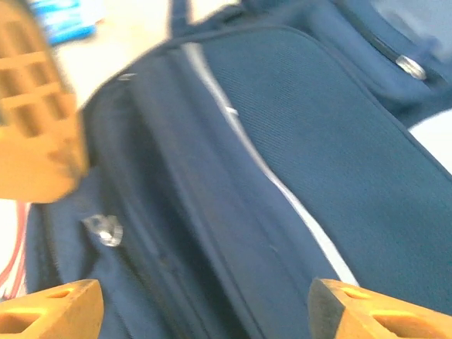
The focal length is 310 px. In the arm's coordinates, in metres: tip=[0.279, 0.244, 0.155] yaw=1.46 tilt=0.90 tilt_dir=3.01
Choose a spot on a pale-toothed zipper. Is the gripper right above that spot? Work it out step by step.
Pale-toothed zipper: at (193, 50)
Spot straight below the gripper: (204, 307)
Gap right in the picture ≈ -0.009 m
Gap up in the picture ≈ 0.158 m
Picture right, in the arm's axes = (cos(yaw), sin(yaw)) = (cos(1.46), sin(1.46)) = (0.111, 0.994)
Picture up, in the arm's axes = (-sin(yaw), cos(yaw)) = (-0.994, 0.111)
Move = gap right * picture right + gap up * picture up = -0.009 * (0.111, 0.994) + 0.158 * (-0.994, 0.111) = (-0.158, 0.009) m
New position = tip + move = (0.279, 0.244) + (-0.158, 0.009) = (0.121, 0.253) m
Distance to move = sqrt((-0.158)^2 + 0.009^2) = 0.158 m
Lined up (within 0.02 m)? 0.158 >= 0.02, so no
